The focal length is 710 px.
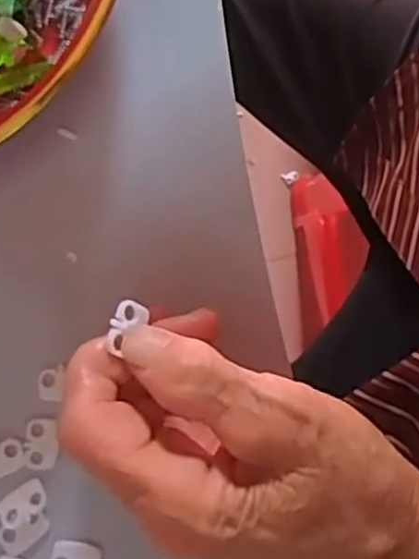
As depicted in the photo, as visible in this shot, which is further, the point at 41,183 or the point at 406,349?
the point at 406,349

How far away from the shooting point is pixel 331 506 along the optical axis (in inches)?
8.80

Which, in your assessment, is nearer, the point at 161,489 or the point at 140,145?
the point at 161,489

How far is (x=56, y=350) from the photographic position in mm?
289

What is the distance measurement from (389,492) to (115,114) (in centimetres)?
17.5

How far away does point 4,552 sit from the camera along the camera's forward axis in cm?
28.5

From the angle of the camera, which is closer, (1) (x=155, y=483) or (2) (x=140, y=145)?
(1) (x=155, y=483)

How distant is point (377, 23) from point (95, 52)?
27.8 centimetres

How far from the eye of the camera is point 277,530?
0.722 ft

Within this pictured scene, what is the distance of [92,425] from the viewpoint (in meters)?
0.22

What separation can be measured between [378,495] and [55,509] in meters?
0.12

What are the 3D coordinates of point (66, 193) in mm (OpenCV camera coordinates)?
(-58, -36, 291)

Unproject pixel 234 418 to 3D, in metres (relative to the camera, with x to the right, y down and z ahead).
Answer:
(0.008, 0.040, 0.219)

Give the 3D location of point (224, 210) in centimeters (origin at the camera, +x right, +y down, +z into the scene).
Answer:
(0.6, -2.9, 29.1)

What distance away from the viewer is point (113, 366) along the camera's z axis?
0.24m

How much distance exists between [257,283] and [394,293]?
20.5 centimetres

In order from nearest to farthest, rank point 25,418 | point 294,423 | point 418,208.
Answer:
point 294,423 → point 25,418 → point 418,208

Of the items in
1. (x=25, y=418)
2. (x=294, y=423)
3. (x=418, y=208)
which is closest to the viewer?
(x=294, y=423)

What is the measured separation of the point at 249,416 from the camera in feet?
0.72

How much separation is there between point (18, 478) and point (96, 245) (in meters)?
0.09

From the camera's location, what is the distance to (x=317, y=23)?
50.5 centimetres

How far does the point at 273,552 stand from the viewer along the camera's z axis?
0.731 feet

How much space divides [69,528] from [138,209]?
121 mm
